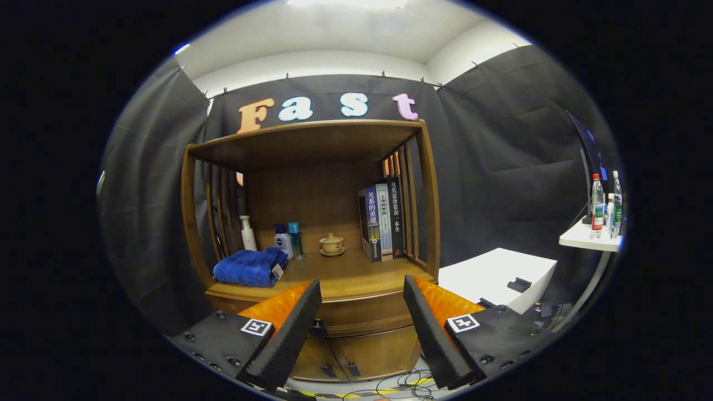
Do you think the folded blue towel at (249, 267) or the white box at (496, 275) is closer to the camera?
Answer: The folded blue towel is the nearer one.
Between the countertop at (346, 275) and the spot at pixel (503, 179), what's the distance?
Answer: The distance is about 119 centimeters.
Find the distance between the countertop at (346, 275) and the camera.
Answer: The camera is 45 centimeters from the countertop at (346, 275).
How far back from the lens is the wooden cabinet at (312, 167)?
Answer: It's 70 centimeters away.
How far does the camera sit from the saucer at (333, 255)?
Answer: 63 centimeters or so.
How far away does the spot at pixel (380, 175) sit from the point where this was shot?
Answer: I'd say 74 centimeters.
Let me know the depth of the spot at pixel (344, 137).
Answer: 42 centimeters.
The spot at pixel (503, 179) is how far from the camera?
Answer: 94 centimeters.
